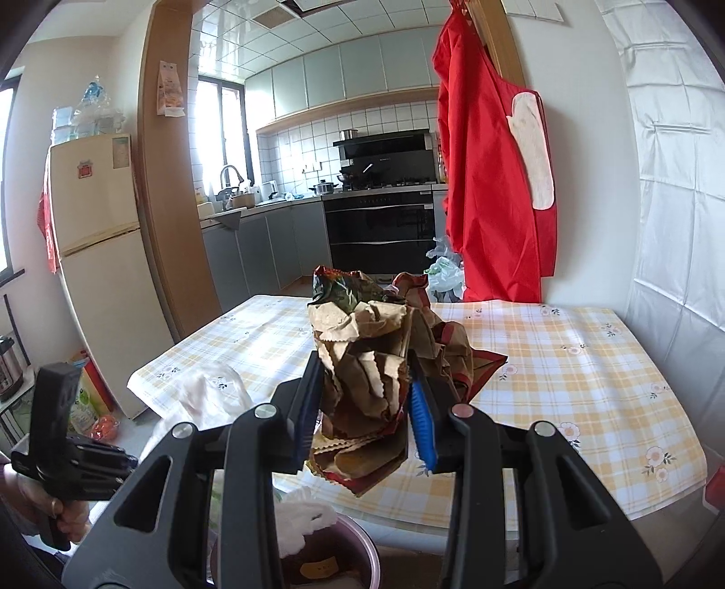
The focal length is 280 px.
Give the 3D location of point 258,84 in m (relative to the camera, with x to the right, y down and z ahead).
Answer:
(-1.093, -2.158, 2.189)

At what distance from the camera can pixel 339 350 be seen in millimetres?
104

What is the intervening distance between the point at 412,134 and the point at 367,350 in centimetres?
255.7

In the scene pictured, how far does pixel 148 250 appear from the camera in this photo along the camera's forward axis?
1074 millimetres

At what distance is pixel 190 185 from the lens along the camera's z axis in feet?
4.02

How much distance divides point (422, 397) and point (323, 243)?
2367mm

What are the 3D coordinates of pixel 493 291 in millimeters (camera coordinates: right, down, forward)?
(350, 2, 694)

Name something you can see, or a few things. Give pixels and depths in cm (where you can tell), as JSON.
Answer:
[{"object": "bin", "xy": [335, 557]}, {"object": "crumpled brown paper wrapper", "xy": [376, 363], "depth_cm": 9.9}, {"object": "fridge", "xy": [95, 272]}, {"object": "red apron", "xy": [494, 181], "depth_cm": 57.8}]

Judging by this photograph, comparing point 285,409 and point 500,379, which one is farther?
point 500,379

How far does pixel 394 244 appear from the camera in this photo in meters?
2.19

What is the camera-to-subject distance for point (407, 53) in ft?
5.60

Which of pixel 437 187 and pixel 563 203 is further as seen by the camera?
pixel 437 187

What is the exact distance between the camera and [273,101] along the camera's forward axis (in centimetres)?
222.9

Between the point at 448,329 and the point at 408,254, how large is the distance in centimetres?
209.9

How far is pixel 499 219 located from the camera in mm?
605

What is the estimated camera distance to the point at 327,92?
2.06m

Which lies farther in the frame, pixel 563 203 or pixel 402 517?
pixel 563 203

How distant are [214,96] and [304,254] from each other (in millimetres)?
1969
